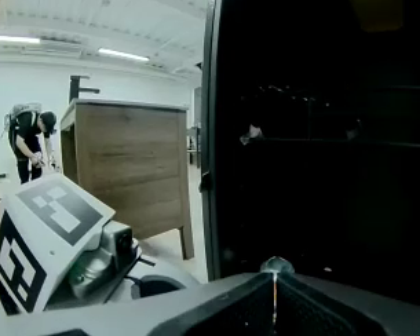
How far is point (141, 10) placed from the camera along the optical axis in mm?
3669

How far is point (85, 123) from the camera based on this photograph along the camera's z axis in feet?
2.44

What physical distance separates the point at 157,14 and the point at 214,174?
487.0cm

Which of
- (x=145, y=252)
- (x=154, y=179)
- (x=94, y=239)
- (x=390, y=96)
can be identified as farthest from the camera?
(x=145, y=252)

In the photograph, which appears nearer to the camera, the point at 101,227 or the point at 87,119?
the point at 101,227

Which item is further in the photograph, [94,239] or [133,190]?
[133,190]

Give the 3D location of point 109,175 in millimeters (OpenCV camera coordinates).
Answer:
(-393, 28, 817)

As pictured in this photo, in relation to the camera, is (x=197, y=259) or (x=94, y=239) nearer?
(x=94, y=239)

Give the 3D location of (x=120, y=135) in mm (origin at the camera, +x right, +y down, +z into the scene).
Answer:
(-357, -125, 830)

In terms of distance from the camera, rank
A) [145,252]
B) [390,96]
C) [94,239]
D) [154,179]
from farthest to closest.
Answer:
[145,252], [154,179], [390,96], [94,239]

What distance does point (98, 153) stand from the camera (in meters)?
0.78

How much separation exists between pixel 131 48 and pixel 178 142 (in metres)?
5.17

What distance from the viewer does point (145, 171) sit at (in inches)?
35.93

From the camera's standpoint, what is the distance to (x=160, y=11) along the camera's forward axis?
372.8cm

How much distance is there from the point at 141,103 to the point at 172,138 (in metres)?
0.21

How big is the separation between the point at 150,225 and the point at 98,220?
2.705ft

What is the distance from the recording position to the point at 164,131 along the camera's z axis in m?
0.96

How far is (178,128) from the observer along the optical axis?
3.304 ft

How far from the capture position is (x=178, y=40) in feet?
16.70

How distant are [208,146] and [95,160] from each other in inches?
25.41

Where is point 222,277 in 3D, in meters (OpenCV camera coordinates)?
(0.013, 0.181, 0.322)

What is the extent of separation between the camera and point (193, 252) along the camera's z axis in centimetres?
112.4

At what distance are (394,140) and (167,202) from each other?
3.019 feet
